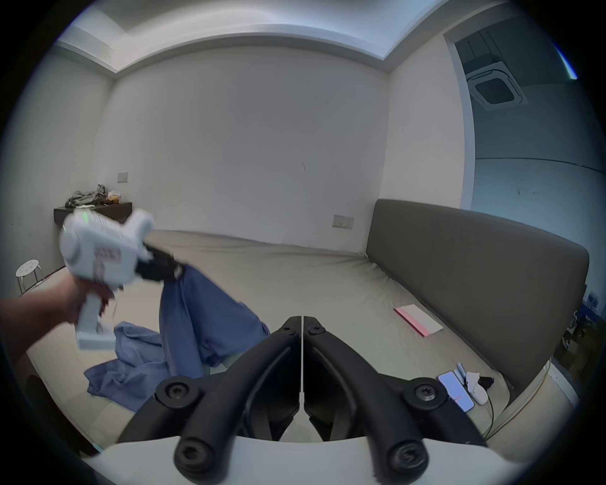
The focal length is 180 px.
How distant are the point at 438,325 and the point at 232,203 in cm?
151.9

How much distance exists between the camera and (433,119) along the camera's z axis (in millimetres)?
737

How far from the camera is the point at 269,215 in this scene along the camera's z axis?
4.527 feet

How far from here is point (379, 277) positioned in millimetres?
1064

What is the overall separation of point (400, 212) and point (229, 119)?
1456 millimetres

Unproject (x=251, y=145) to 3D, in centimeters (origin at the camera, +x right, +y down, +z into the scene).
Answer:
(-40.1, -75.6, 121.9)

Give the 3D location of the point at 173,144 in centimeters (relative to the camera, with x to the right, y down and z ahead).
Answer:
(-110.4, -84.2, 111.3)

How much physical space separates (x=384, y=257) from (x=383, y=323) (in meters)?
0.68

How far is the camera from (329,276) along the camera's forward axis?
0.99 metres

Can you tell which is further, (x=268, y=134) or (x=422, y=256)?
(x=268, y=134)

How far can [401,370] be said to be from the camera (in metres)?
0.39

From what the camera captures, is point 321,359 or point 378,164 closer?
point 321,359

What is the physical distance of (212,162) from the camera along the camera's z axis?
121.5 centimetres

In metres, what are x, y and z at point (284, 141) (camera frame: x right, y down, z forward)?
(-0.144, -0.783, 1.242)

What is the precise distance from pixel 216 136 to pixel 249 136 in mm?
274

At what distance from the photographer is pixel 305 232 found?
1.45 metres

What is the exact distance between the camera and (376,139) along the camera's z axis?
1.30 m

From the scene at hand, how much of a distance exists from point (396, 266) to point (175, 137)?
78.49 inches

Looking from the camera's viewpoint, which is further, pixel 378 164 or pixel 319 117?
pixel 378 164

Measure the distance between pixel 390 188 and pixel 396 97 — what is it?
0.87 meters

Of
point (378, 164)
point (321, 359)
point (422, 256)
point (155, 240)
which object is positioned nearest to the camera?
point (321, 359)

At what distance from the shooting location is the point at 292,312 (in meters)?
0.63

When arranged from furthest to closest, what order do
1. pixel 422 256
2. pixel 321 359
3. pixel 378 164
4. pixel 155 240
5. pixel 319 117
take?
pixel 378 164 > pixel 319 117 > pixel 155 240 > pixel 422 256 > pixel 321 359
